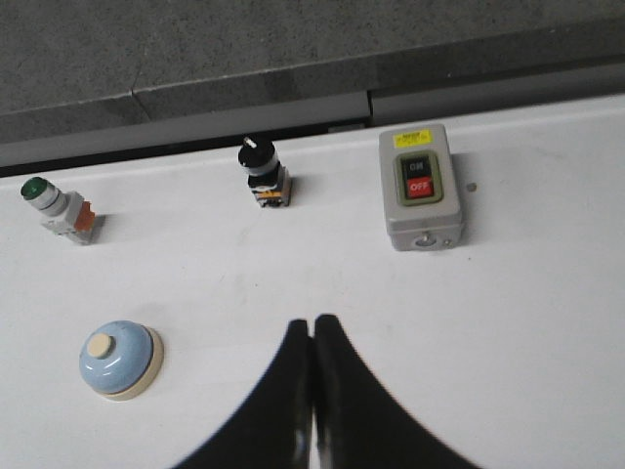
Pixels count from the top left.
If I'm looking through this camera, how far away is the surface at 392,44? 17 inches
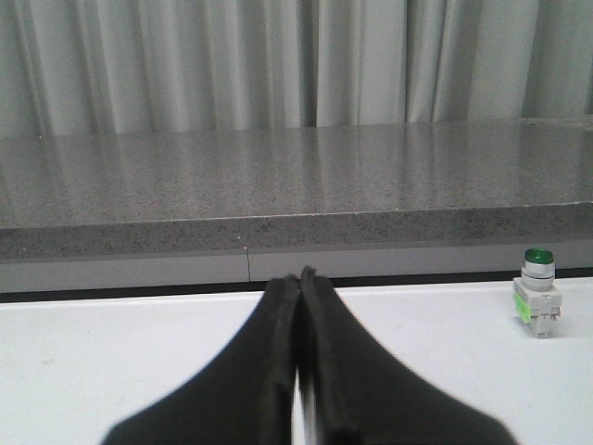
If I'm looking through this camera, how far away is the surface at 317,72? 43 inches
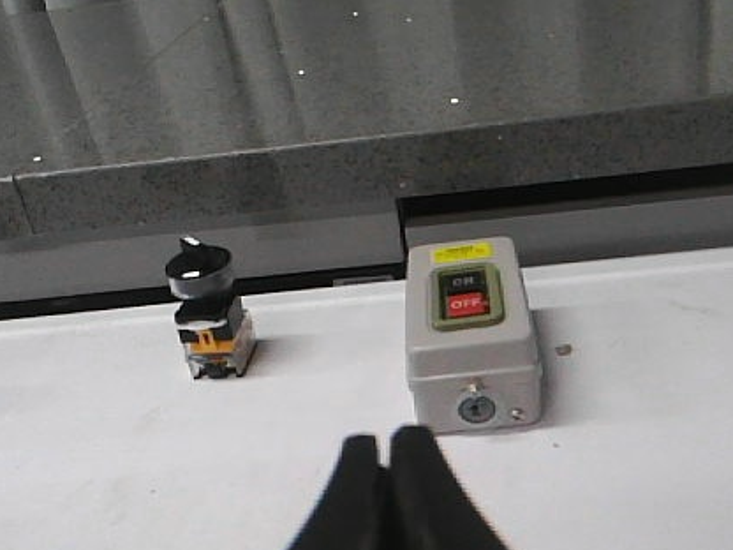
If I'm looking through this camera, how far away is the surface at 520,251? 21 inches
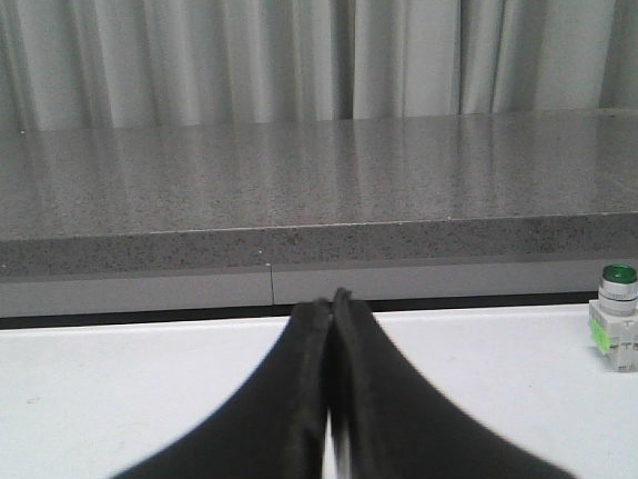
If I'm looking through this camera, how far away is the surface at 594,409? 16 inches
